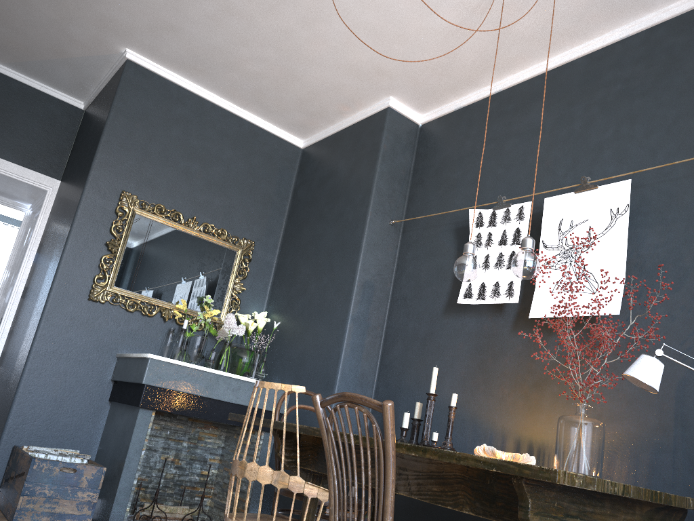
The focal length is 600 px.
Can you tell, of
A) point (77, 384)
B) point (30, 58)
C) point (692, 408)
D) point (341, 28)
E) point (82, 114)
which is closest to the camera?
point (692, 408)

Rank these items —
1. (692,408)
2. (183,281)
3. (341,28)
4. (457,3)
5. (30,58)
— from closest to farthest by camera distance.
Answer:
(692,408) → (457,3) → (341,28) → (183,281) → (30,58)

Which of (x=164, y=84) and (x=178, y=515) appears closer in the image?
(x=178, y=515)

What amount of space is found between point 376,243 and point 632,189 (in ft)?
5.34

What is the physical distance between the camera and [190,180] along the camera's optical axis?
14.4 feet

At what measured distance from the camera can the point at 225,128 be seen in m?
4.61

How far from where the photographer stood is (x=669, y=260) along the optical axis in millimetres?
2565

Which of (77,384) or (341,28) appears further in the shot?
(77,384)

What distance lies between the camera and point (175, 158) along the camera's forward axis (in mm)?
4338

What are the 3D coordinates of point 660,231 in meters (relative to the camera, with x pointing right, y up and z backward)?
(1.38, 0.17, -2.64)

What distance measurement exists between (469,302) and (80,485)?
2289mm

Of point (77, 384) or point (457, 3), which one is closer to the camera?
point (457, 3)

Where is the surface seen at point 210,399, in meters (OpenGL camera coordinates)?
(-0.84, -0.79, -3.68)

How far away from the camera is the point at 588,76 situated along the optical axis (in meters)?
3.24

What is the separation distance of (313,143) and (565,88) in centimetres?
215

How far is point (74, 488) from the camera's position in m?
3.16

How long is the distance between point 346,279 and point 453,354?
2.95 feet

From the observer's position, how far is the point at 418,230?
13.0 ft

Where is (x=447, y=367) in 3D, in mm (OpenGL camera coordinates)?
(566, -546, -3377)

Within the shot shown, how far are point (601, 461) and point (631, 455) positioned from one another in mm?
235

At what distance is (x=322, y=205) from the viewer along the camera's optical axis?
445 centimetres

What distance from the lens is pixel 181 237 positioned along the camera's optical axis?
14.0 ft

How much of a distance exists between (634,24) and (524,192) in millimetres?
990
